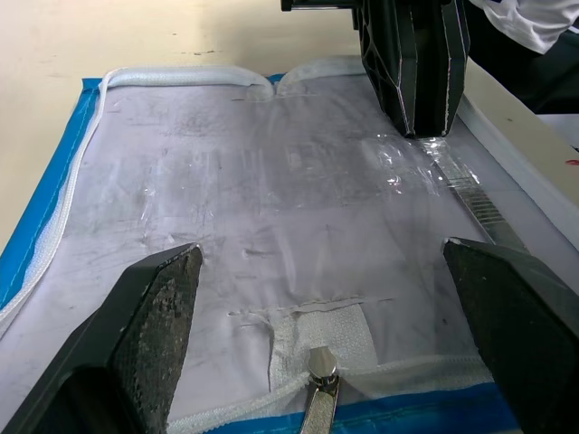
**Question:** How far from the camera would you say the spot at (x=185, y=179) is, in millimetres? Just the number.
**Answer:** 129

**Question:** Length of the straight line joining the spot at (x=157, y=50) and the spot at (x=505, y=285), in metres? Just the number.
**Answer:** 0.212

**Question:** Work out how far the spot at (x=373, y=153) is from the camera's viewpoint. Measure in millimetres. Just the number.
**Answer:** 136

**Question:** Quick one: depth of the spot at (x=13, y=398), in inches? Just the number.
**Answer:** 3.1

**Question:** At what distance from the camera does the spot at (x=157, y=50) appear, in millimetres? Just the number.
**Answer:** 206

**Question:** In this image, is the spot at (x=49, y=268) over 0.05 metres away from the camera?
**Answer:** Yes

